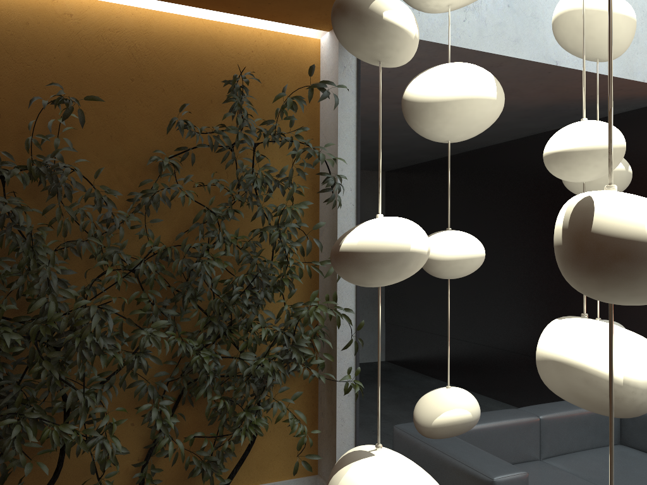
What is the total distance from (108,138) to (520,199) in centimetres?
469

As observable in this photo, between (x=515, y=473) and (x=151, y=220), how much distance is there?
7.13 feet

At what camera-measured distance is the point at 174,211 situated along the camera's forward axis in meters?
3.00

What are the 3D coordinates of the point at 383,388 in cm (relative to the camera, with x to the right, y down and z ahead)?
(76, 184, 707)

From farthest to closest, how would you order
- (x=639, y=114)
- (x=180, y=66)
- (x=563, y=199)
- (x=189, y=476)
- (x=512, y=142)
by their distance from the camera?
(x=512, y=142) → (x=563, y=199) → (x=639, y=114) → (x=180, y=66) → (x=189, y=476)

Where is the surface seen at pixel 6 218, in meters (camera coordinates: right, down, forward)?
(-1.52, -0.12, 2.68)

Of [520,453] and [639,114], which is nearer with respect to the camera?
[520,453]

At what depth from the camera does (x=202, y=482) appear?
304 cm

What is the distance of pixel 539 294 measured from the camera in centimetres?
595

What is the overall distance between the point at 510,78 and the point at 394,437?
266 centimetres

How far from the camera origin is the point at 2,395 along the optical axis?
249cm

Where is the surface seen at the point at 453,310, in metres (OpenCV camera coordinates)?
(1.69, 0.88, 7.29)

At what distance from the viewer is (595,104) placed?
4807 mm

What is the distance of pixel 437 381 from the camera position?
7.50m

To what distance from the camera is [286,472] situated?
324 centimetres

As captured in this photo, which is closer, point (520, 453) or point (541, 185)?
point (520, 453)

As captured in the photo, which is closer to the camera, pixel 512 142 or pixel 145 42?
pixel 145 42

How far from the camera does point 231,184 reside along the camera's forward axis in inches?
116

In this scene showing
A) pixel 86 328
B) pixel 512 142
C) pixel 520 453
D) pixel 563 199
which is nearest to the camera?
pixel 86 328

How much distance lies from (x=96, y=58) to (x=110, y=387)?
1644mm

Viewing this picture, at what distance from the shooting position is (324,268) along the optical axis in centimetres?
327

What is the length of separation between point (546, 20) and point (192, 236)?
2.76 m

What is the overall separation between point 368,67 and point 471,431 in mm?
2477
